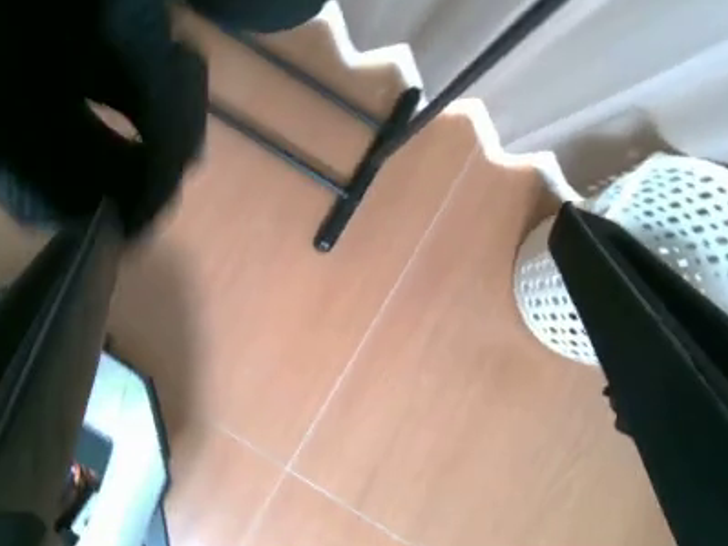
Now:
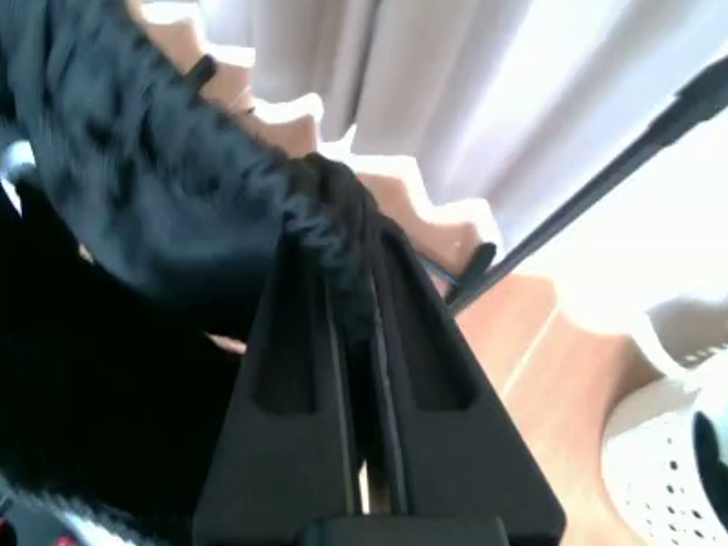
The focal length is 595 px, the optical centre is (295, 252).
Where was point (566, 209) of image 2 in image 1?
[506, 37]
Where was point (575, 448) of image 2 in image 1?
[492, 274]
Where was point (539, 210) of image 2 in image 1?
[464, 51]
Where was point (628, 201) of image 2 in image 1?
[547, 38]
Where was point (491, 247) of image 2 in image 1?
[415, 92]
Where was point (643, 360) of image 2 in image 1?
[551, 194]
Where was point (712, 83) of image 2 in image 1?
out of view
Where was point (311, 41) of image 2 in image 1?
out of view
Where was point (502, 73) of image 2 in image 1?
out of view
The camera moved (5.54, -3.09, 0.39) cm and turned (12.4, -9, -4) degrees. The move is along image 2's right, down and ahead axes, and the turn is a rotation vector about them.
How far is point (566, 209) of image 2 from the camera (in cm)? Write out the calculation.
Same point in image 1: (506, 37)
Lens distortion: small
Without the rotation = (506, 37) rotated by (-12.4, 9, 4) degrees = (615, 183)
Disparity in x = 615 - 566 = 49 px
Pixels from centre = 615 - 295 = 320 px
Depth = (focal length * move right - pixels from centre * move ahead) / disparity = (595 * 5.54 - 320 * 0.39) / 49 = (3296.3 - 124.8) / 49 = 3171.5 / 49 = 64.7 cm
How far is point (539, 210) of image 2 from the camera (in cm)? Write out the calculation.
Same point in image 1: (464, 51)
Lens distortion: small
Without the rotation = (464, 51) rotated by (-12.4, 9, 4) degrees = (570, 195)
Disparity in x = 570 - 539 = 31 px
Pixels from centre = 570 - 295 = 275 px
Depth = (focal length * move right - pixels from centre * move ahead) / disparity = (595 * 5.54 - 275 * 0.39) / 31 = (3296.3 - 107.25) / 31 = 3189.05 / 31 = 102.9 cm
